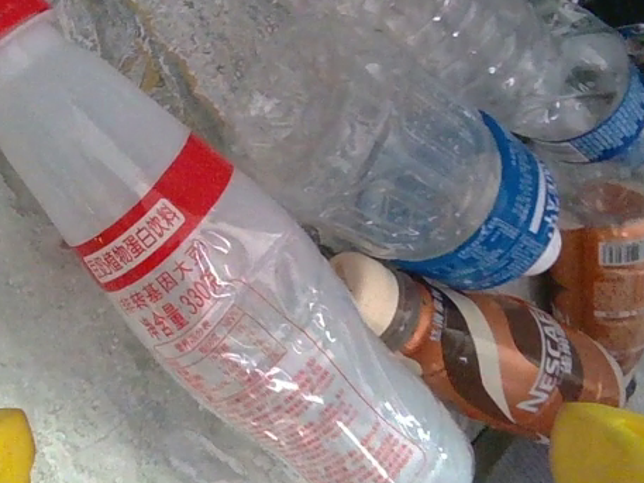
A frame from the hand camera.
Which would survive longer if the image were gradually cropped from the left: the barcode @ <641, 249> or the bottle @ <212, 276>? the barcode
Turning the camera which way, left or right, would succeed in moving the barcode @ <641, 249> toward the centre of the frame? right
Which way, right or left, should you tell someone standing in front of the camera and facing it to turn so the bottle @ <212, 276> is straight ahead? right
